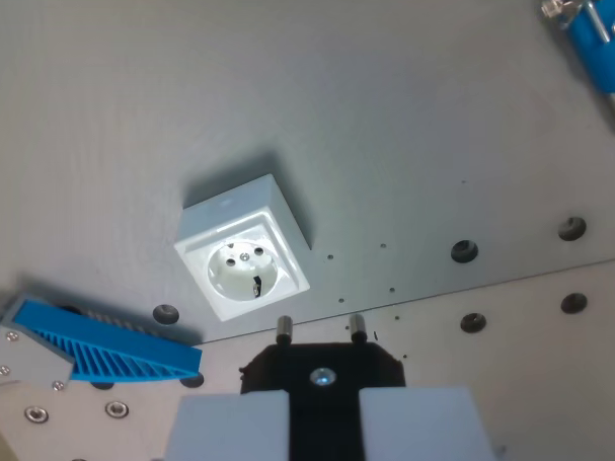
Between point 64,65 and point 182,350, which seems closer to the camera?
point 64,65

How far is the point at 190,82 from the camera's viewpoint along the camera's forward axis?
1.158ft

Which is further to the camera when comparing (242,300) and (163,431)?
(163,431)

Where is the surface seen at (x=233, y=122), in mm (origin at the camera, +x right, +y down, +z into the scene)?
(-44, -65, 364)

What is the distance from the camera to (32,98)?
0.358m

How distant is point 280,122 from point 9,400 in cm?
31.0

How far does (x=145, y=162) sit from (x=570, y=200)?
0.891ft

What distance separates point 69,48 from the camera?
1.128 ft

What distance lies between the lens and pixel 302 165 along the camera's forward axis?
378 millimetres

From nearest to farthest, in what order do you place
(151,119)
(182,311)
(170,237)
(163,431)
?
(151,119) → (170,237) → (182,311) → (163,431)

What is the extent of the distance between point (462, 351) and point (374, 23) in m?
0.246

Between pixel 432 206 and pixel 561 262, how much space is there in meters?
0.103

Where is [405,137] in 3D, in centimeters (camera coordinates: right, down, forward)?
(6.0, -5.7, 37.1)

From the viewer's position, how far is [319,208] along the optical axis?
393 mm

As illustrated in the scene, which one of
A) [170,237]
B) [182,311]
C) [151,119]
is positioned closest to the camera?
[151,119]

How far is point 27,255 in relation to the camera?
1.342ft

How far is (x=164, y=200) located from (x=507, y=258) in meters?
0.232

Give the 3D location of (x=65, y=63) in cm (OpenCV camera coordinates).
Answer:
(-13.7, -9.5, 34.8)

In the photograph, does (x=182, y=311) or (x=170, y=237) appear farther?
(x=182, y=311)

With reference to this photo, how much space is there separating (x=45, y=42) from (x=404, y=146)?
0.705ft

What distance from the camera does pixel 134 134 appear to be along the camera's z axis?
368 millimetres

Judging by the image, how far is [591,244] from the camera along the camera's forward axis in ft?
1.343

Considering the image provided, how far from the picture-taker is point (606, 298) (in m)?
0.431
